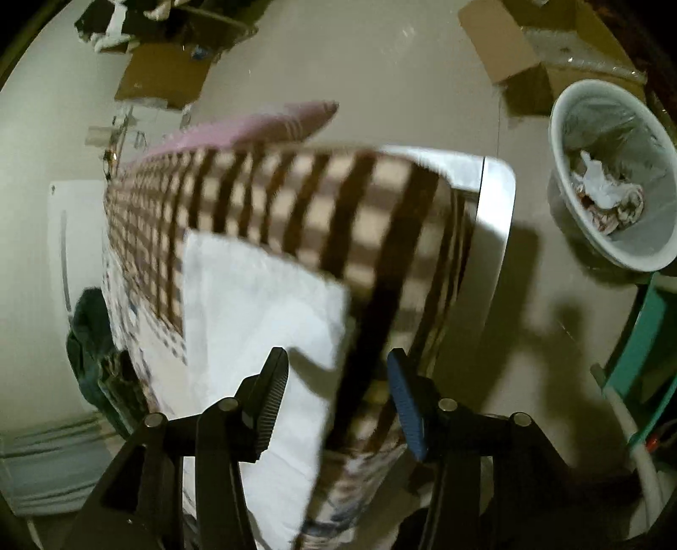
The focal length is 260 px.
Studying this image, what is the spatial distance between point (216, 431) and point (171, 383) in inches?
12.23

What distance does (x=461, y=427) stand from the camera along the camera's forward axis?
0.203 ft

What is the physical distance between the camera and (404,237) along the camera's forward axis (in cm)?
10.2

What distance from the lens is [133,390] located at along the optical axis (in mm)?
473

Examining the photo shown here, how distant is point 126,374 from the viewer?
1.565 ft

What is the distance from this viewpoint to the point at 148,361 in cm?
35.0

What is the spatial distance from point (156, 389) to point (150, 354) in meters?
0.07

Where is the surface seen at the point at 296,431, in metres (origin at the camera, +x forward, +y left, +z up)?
(0.131, 0.022, -0.079)

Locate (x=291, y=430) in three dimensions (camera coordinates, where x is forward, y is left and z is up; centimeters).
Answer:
(13.3, 2.5, -8.1)

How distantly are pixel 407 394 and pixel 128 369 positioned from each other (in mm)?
693

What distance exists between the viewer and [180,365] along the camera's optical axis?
253mm

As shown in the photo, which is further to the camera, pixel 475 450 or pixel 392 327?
pixel 392 327

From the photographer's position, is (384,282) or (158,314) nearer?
(384,282)

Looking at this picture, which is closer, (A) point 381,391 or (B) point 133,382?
(A) point 381,391

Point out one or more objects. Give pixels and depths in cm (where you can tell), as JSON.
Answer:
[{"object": "white bin", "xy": [614, 178]}, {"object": "checked blanket", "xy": [296, 199]}, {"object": "pink pillow", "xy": [254, 127]}, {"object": "pants", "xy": [262, 296], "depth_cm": 13.9}]

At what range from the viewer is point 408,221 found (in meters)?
0.10

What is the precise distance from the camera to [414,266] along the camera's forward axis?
104mm

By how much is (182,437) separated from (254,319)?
8.8cm
